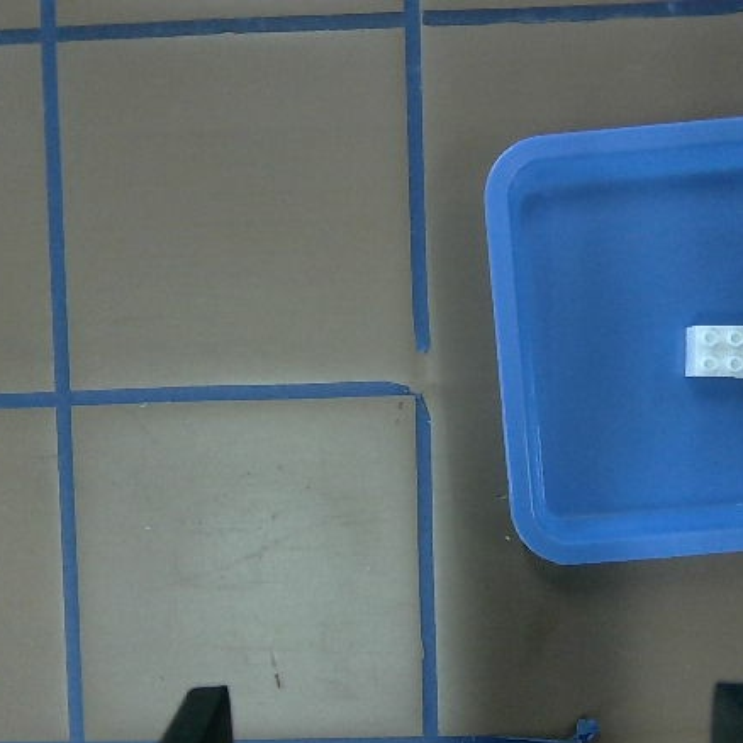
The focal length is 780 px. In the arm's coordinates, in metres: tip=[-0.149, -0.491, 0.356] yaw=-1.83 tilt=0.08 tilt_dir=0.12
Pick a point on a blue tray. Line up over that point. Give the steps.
Blue tray: at (635, 236)
Where the gripper would land: (450, 478)
Gap right in the image ~ 0.122 m
Gap up in the image ~ 0.157 m
Image right, in the arm's axes = (cos(yaw), sin(yaw)) = (cos(-1.83), sin(-1.83)) = (-0.256, -0.967)
Image up, in the arm's axes = (-sin(yaw), cos(yaw)) = (0.967, -0.256)
Move = gap right * image right + gap up * image up = 0.122 * (-0.256, -0.967) + 0.157 * (0.967, -0.256) = (0.121, -0.158) m
Goal = tip + move = (-0.149, -0.491) + (0.121, -0.158) = (-0.028, -0.649) m
Length of the move = sqrt(0.121**2 + (-0.158)**2) = 0.199 m
Lined up before moving (within 0.02 m)? 0.199 >= 0.02, so no
